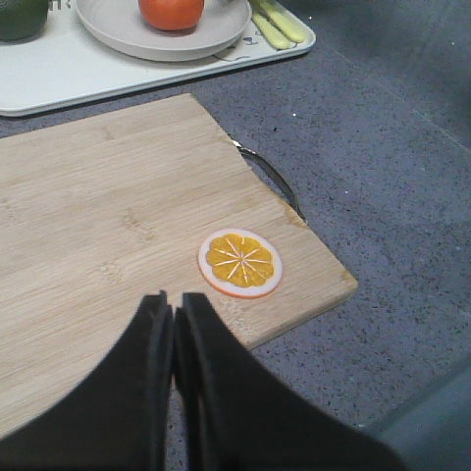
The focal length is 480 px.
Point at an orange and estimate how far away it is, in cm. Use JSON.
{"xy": [165, 17], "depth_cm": 50.7}
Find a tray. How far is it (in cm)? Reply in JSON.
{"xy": [60, 69], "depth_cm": 48.5}
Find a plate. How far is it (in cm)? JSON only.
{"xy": [115, 22], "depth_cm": 55.6}
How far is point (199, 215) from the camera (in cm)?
35.9
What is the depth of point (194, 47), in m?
0.49
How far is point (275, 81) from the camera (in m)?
0.51
